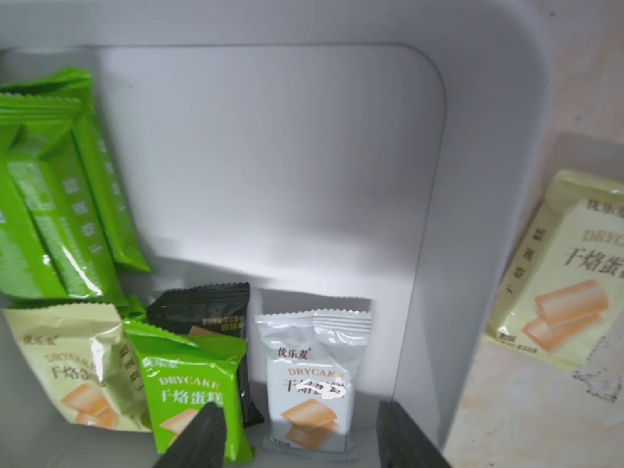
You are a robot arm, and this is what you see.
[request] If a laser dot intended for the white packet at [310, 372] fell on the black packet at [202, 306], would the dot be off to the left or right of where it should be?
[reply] left
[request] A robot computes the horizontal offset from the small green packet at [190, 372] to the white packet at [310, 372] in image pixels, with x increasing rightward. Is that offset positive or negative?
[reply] positive
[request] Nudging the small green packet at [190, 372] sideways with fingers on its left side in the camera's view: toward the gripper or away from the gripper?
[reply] toward the gripper
